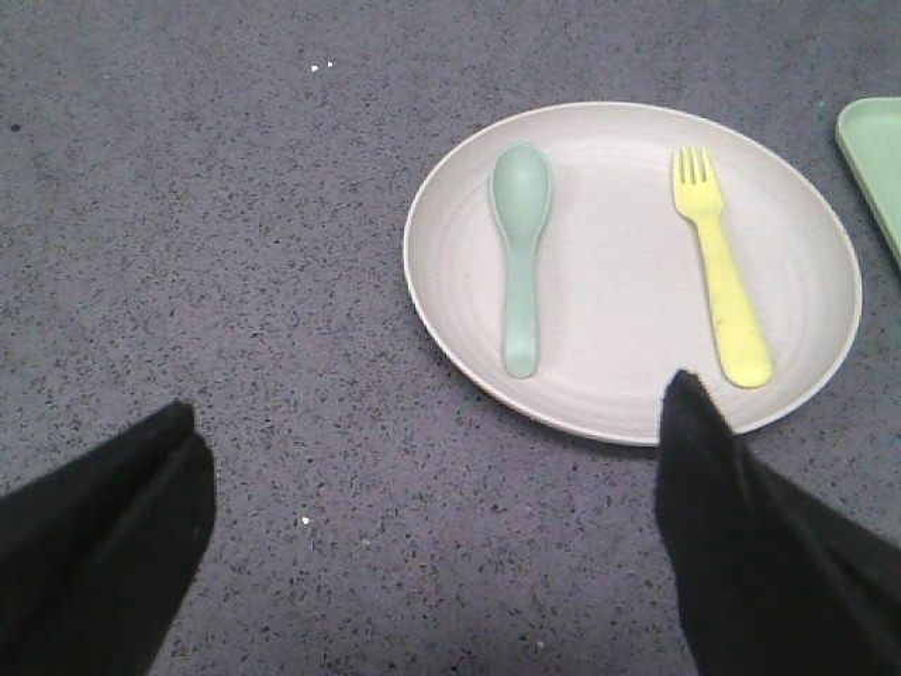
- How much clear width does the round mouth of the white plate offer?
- 9 in
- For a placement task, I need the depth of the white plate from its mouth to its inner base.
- 1 in
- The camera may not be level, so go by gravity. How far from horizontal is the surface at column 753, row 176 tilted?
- 42 degrees
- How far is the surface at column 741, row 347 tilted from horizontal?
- 13 degrees
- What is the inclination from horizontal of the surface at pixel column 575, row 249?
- 2 degrees
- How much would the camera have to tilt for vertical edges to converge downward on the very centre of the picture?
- 35 degrees
